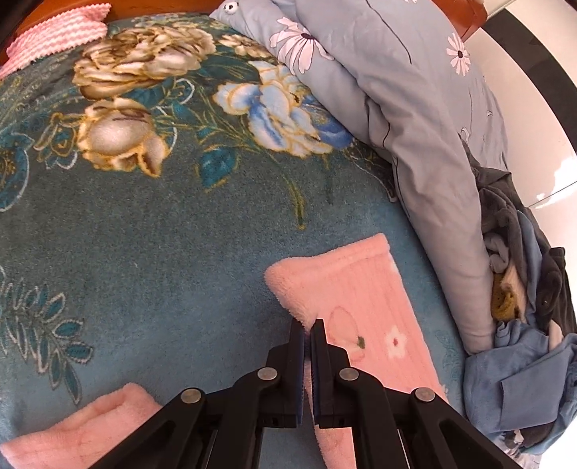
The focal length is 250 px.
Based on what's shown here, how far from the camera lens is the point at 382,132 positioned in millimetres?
277

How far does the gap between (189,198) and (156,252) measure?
52 millimetres

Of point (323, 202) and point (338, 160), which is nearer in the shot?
point (323, 202)

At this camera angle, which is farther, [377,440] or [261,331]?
[261,331]

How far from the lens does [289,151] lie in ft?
0.836

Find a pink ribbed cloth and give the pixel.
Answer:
[60, 31]

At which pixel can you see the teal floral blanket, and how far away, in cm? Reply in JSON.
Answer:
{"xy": [139, 227], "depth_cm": 15.7}

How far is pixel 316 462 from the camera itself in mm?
133

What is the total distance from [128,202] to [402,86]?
0.317 m

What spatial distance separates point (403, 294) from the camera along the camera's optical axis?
0.650 ft

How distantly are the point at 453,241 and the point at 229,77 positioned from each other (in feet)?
1.131

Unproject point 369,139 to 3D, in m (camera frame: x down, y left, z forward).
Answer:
(-0.129, -0.106, 0.300)

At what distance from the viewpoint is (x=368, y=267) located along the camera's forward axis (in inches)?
7.44

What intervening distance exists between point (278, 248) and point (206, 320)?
82mm

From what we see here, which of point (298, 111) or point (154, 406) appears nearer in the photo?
point (154, 406)

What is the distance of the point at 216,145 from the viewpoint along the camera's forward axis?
0.218 meters

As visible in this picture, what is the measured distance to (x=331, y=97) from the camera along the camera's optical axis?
0.983 feet

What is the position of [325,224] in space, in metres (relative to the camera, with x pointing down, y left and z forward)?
(-0.010, -0.036, 0.234)

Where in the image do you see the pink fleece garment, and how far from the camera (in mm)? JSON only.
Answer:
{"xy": [359, 298], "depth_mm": 173}

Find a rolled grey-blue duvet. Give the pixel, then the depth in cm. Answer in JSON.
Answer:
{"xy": [399, 118], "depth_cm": 24.9}

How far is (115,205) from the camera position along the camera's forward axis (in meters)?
0.154
